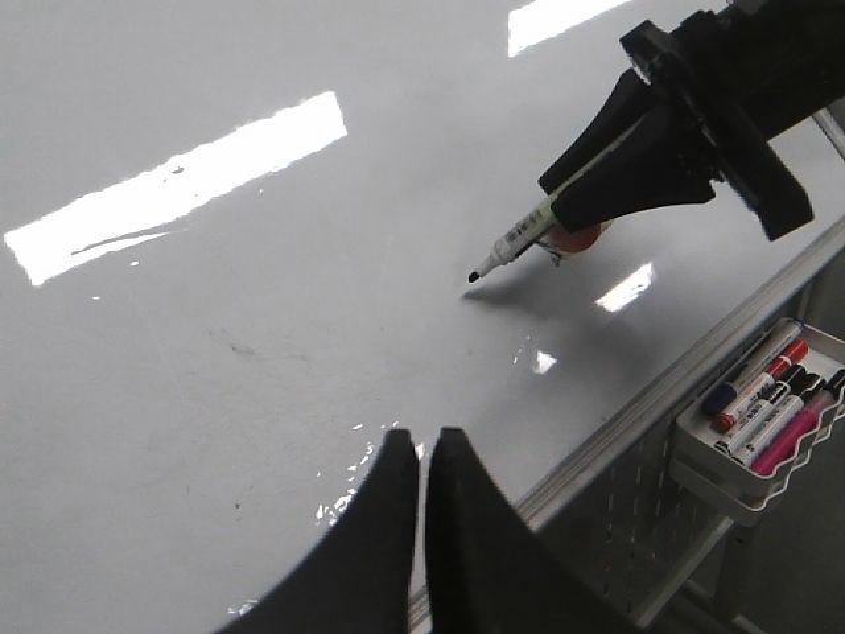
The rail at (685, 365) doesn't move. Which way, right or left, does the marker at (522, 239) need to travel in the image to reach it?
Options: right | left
right
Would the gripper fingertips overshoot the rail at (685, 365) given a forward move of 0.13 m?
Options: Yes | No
No
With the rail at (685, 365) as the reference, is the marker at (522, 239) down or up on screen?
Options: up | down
up
